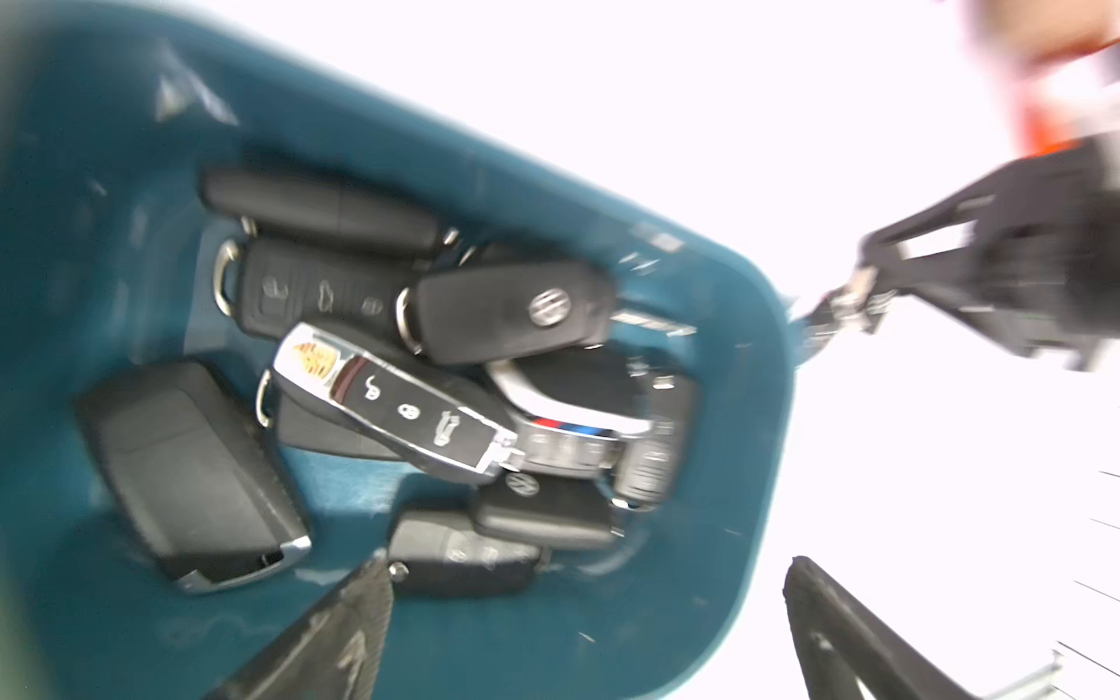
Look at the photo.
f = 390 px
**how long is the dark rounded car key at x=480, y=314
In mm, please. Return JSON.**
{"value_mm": 80}

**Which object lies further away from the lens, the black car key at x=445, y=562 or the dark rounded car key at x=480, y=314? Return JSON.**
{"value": "black car key"}

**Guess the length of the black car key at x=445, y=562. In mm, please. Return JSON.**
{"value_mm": 61}

